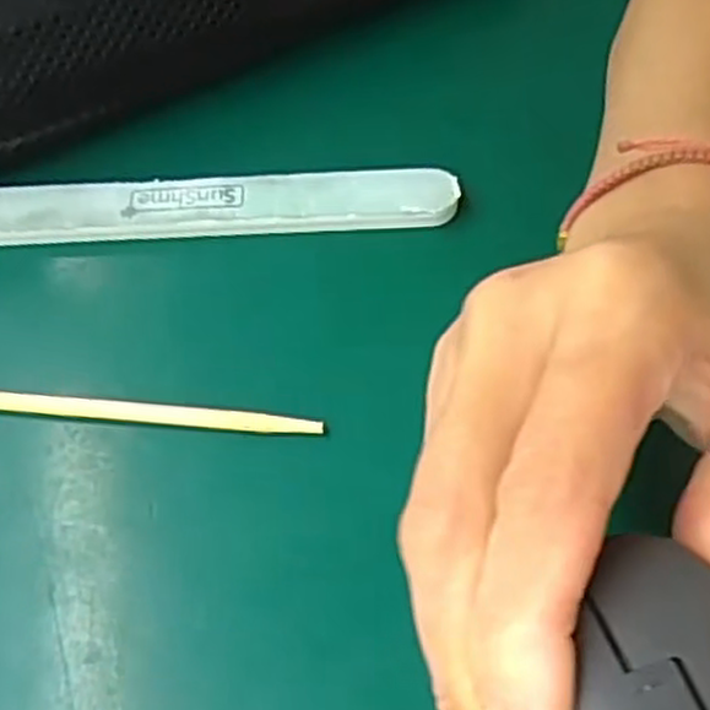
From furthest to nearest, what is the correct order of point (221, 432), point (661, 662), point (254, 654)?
point (221, 432), point (254, 654), point (661, 662)

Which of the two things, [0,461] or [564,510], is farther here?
[0,461]

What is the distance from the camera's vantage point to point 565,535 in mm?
138

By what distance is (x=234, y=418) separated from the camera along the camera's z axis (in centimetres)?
25.8

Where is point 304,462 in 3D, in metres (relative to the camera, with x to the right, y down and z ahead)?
(-0.014, 0.031, 0.254)

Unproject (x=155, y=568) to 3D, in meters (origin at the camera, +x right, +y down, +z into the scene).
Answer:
(-0.054, 0.057, 0.239)

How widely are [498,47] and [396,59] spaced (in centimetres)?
4.1

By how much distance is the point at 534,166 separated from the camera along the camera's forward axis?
0.309m

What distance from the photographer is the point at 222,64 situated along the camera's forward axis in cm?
31.2

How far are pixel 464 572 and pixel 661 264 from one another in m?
0.064

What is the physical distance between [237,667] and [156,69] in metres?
0.195

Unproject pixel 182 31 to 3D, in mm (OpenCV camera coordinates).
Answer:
(-58, -107, 301)

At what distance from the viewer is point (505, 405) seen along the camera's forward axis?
0.158m

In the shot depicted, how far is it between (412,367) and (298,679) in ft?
0.307

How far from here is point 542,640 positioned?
13.4 centimetres

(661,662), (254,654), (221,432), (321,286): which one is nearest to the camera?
(661,662)

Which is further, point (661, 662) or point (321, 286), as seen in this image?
point (321, 286)

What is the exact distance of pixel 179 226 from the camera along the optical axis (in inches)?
11.53

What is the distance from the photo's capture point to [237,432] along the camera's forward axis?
25.7 centimetres

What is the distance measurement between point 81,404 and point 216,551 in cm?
6.1

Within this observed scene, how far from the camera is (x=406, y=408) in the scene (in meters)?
0.258

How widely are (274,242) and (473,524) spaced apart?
6.60 inches
